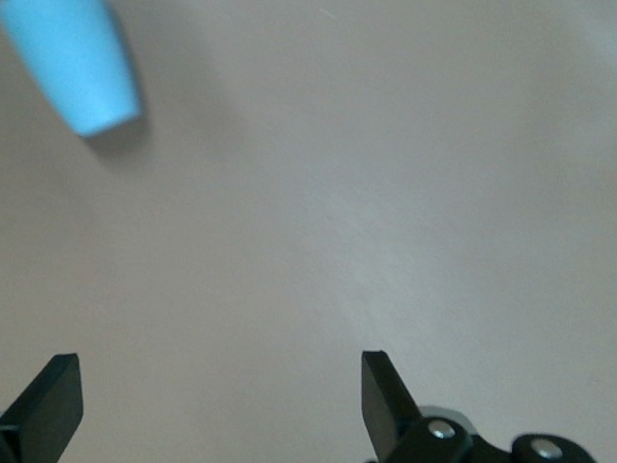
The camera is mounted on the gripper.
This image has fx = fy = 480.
**Gripper needs to go left or right to reach the light-blue cup?**
left

**What is the vertical displacement of the light-blue cup from the gripper axis in the gripper's own frame?**
0.153 m up

**Would the gripper still be short of the light-blue cup after advancing 0.09 m in the direction it points? Answer yes or no.**
yes

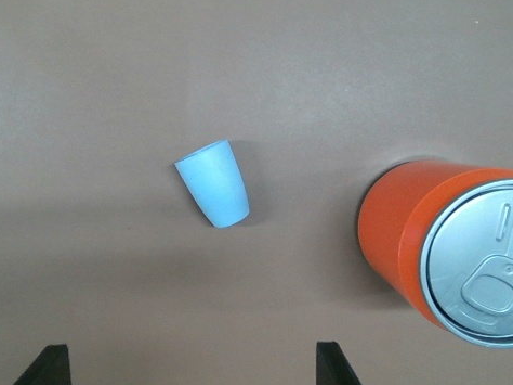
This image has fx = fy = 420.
**What is the vertical displacement of the light-blue cup from the gripper axis in the gripper's own frame?**
0.047 m up

**Would the gripper still be short of the light-blue cup after advancing 0.51 m in the direction it points? Answer yes or no.**
no

